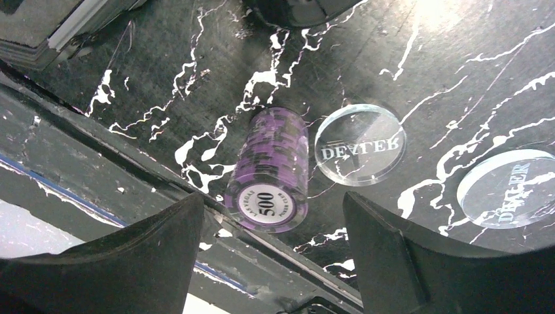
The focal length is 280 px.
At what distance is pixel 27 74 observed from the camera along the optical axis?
0.604 feet

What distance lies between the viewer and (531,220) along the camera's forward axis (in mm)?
203

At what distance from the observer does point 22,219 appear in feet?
0.906

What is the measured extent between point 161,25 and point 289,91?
0.081 meters

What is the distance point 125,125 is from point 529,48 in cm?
24.4

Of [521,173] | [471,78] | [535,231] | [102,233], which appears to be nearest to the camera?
[471,78]

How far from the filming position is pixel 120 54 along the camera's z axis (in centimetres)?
16.9

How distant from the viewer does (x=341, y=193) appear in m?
0.214

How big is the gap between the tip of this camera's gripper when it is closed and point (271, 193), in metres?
0.019

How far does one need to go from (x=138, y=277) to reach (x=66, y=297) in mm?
25

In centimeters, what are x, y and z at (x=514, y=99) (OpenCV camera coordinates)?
(13.3, -3.4, 15.8)

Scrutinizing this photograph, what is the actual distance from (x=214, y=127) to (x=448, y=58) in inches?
5.67

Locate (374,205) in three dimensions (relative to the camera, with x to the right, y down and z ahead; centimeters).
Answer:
(4.0, 1.9, 11.7)

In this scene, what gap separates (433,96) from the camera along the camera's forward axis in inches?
6.41

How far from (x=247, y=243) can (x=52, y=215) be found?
0.187 m

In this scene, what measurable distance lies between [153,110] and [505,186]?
242 millimetres

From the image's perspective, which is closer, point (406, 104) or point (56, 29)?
point (56, 29)

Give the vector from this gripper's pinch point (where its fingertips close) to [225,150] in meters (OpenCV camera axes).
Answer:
(-0.035, -0.026, 0.053)

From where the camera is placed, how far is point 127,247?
0.248 feet

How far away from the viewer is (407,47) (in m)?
0.149

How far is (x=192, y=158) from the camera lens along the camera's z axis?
0.688ft

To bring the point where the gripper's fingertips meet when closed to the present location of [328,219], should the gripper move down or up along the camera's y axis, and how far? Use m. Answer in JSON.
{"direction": "down", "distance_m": 0.029}

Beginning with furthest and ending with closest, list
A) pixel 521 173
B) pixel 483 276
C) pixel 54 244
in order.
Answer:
pixel 54 244, pixel 521 173, pixel 483 276

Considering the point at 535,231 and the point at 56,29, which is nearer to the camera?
the point at 56,29

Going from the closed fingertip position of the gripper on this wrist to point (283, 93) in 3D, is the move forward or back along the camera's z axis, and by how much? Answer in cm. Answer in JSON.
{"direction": "forward", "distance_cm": 2.3}

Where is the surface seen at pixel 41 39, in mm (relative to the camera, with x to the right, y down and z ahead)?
(-96, -49, 114)
